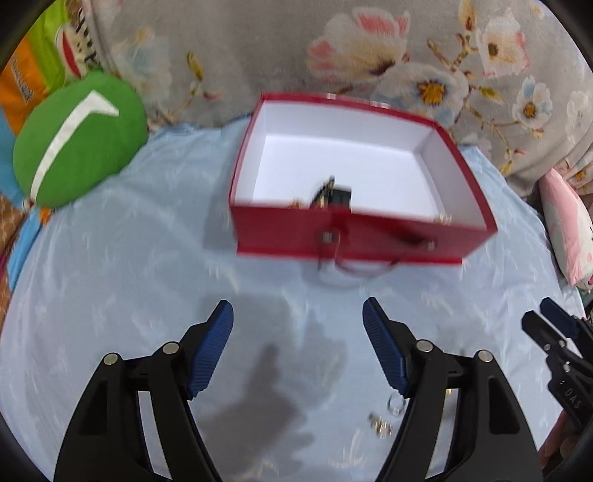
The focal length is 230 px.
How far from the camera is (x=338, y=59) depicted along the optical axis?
31.1 cm

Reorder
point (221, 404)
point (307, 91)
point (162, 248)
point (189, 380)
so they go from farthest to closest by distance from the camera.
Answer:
point (307, 91) → point (162, 248) → point (221, 404) → point (189, 380)

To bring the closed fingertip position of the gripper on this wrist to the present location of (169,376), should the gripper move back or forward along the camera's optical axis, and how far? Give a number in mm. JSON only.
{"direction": "back", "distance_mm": 74}

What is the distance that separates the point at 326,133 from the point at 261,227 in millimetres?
258

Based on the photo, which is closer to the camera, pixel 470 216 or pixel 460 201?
pixel 470 216

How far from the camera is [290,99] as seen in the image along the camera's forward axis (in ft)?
1.069

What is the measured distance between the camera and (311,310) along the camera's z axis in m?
0.231

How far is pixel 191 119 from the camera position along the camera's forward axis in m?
0.429

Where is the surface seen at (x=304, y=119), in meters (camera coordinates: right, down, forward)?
(0.013, -0.211, 0.357)

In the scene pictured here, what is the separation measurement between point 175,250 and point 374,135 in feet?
1.254

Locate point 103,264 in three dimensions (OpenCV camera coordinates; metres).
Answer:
(-0.268, 0.033, 0.232)

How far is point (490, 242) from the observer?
0.321 metres

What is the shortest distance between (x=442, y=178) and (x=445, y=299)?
0.714ft

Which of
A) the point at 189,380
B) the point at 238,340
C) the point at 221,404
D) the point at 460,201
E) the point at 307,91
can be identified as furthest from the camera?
the point at 307,91

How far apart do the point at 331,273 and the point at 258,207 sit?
11.8cm

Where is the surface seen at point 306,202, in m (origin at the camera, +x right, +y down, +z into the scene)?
(0.014, -0.053, 0.313)

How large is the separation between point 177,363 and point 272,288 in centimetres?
17.8

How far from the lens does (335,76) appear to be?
347 mm

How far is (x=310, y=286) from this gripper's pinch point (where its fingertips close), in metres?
0.120

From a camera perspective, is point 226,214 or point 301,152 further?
point 301,152

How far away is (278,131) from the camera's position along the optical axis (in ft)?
1.251

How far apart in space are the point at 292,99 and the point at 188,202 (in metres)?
0.235

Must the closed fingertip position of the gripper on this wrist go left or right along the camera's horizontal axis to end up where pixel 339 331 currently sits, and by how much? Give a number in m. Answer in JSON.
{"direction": "right", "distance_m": 0.044}

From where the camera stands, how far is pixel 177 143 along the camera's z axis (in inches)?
15.59

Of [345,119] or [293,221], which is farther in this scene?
[345,119]

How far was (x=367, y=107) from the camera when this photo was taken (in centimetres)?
32.7

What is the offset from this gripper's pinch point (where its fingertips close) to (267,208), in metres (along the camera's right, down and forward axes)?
(-0.025, -0.063, 0.067)
